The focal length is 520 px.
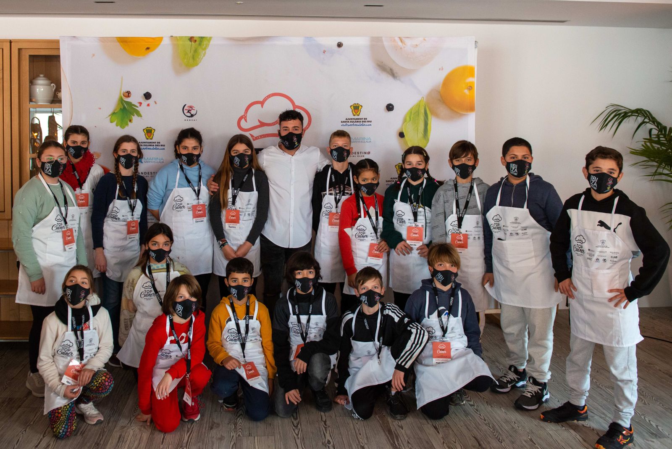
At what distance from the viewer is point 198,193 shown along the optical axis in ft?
11.8

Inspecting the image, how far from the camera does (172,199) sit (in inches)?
141

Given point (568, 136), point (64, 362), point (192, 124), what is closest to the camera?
point (64, 362)

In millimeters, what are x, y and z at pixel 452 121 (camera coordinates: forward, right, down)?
(4035, 905, -804)

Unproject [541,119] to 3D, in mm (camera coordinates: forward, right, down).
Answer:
(4703, 1868, -952)

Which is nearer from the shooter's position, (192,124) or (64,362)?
(64,362)

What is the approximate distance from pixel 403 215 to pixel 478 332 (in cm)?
88

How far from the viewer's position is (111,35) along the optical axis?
431 cm

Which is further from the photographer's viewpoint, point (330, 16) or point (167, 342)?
point (330, 16)

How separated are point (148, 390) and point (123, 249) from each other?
1144 millimetres

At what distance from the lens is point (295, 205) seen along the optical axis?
11.9 feet

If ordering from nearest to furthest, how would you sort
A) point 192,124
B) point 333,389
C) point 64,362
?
point 64,362, point 333,389, point 192,124

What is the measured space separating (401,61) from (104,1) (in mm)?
2280

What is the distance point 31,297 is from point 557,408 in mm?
3182

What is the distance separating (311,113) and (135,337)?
2.04 m

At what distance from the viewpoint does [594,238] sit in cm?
265

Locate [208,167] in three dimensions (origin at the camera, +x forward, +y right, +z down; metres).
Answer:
(3.76, -0.92, -0.41)

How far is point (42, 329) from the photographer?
111 inches

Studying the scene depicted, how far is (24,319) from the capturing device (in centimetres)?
416

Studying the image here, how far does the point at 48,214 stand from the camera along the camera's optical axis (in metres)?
3.16

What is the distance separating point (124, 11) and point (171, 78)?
0.78 m

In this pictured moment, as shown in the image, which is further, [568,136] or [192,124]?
[568,136]

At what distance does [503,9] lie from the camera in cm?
414
